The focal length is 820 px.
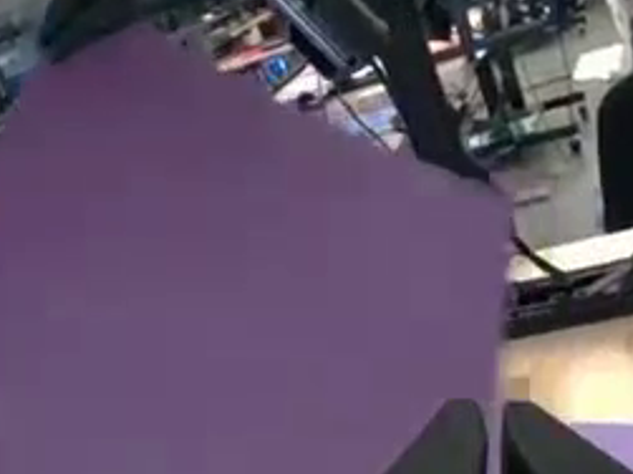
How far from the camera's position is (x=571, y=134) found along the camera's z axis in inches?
146.82

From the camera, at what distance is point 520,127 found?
12.022ft

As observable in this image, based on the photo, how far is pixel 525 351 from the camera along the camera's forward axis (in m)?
0.705

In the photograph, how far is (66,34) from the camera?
12.61 inches

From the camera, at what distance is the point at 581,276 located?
74.5 cm

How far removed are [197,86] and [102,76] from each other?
38 mm

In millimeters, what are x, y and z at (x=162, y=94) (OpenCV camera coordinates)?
(-61, -57, 342)

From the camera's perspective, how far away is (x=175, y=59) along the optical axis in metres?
0.347

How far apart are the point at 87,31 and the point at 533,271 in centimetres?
54.9

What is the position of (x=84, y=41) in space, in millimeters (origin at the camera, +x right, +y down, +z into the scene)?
(-86, -73, 325)

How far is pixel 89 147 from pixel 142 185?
2.4cm

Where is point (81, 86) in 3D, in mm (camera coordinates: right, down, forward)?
(-89, -57, 331)

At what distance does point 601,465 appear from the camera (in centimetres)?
7.9

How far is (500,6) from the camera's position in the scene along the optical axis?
3.364m

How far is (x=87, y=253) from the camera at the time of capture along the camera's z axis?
0.318 m
